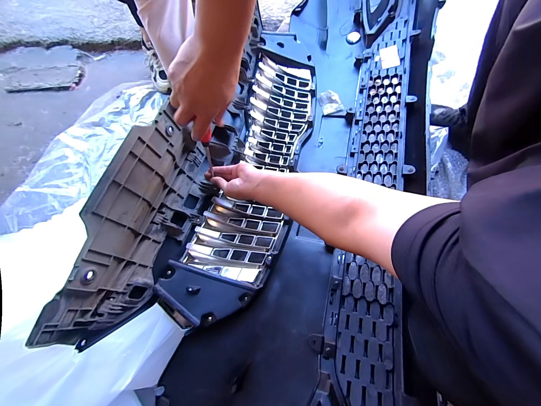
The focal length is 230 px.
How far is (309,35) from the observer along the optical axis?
78.5 centimetres

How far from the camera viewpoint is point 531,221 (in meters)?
0.115

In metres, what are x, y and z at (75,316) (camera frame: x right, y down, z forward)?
(-0.283, 0.164, 0.339)

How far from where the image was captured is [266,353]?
0.454 m

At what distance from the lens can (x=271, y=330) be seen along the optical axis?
1.569 ft

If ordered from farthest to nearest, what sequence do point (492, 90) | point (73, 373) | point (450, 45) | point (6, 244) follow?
point (450, 45) → point (6, 244) → point (73, 373) → point (492, 90)

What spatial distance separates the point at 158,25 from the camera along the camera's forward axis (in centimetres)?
50.6

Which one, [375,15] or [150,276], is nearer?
[150,276]

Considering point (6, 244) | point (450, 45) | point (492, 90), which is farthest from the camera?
point (450, 45)

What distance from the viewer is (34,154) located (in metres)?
0.742

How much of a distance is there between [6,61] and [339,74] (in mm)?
1303

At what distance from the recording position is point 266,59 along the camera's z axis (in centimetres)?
72.5

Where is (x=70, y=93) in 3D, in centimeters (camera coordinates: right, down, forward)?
(-72.7, -39.8, 84.9)

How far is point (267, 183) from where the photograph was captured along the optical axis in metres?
0.425

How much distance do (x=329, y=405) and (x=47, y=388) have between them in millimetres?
463

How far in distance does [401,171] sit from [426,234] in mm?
426

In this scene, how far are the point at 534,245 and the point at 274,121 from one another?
2.117ft

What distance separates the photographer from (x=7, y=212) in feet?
2.113

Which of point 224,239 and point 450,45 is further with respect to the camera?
point 450,45

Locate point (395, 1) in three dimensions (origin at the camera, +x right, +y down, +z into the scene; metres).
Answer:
(0.373, -0.602, 0.696)

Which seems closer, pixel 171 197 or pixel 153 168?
pixel 153 168

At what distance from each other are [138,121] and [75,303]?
2.049 ft

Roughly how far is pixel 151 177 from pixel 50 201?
45.9 centimetres
